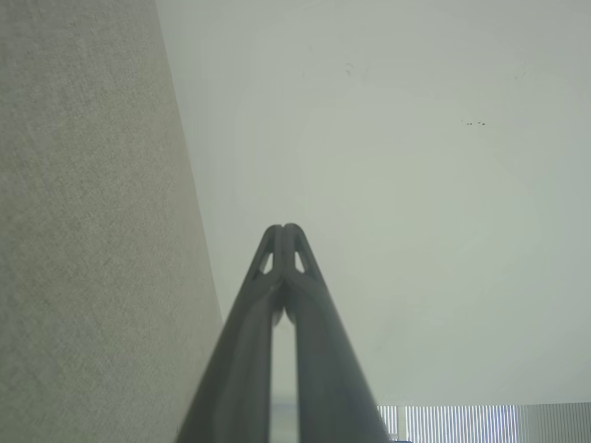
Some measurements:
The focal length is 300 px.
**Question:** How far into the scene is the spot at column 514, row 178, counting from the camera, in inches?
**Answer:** 23.0 inches

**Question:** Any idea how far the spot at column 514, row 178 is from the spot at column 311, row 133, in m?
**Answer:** 0.407 metres

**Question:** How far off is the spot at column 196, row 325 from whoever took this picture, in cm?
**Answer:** 41.8 centimetres

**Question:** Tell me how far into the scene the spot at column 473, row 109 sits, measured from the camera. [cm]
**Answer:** 53.9 centimetres

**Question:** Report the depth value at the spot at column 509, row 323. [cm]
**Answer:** 78.7 centimetres

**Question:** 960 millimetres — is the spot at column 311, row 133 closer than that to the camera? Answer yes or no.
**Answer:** yes

